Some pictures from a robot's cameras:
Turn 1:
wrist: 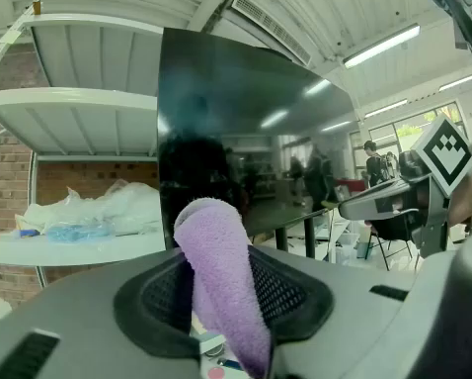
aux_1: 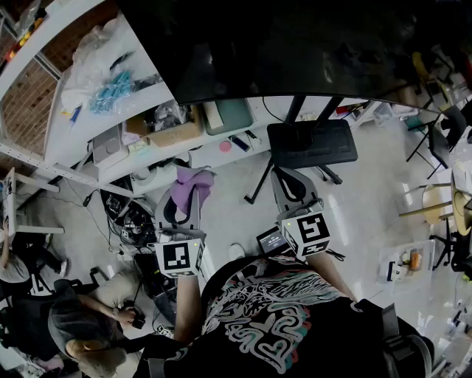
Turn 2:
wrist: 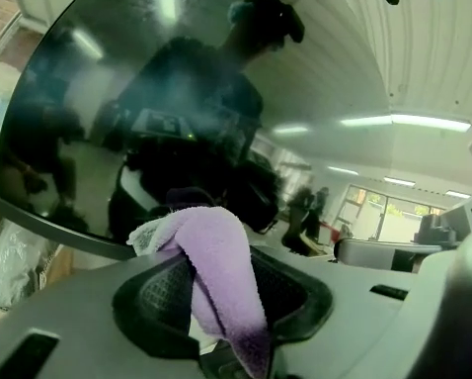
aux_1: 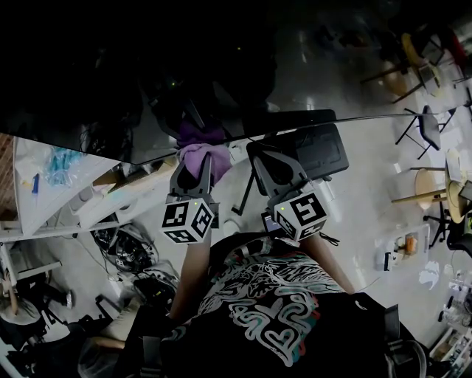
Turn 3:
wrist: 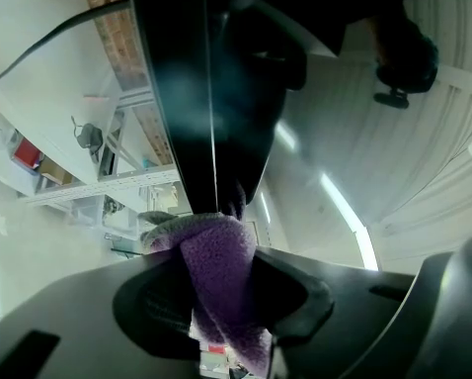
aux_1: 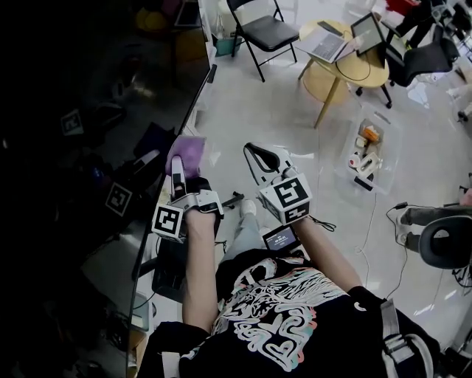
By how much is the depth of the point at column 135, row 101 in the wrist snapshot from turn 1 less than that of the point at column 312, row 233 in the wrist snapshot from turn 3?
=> 250.9 centimeters
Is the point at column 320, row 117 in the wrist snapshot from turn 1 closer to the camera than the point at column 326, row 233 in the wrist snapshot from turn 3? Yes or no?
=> Yes
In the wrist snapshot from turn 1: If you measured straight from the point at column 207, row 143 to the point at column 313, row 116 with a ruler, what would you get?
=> 53.1 centimeters
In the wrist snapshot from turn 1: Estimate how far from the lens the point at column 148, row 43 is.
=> 44.2 centimeters
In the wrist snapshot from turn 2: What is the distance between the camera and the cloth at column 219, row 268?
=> 8.7 centimeters
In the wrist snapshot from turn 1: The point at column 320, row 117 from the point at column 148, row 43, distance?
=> 90.6 centimeters
